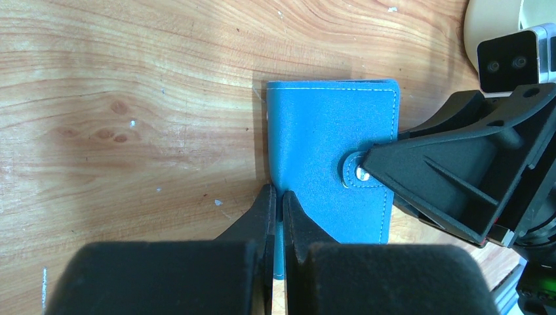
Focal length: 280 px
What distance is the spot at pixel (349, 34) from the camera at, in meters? Approximately 0.168 meters
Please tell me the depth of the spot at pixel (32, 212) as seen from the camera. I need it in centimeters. Approximately 9.4 centimeters
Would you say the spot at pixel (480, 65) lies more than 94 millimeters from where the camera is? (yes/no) Yes
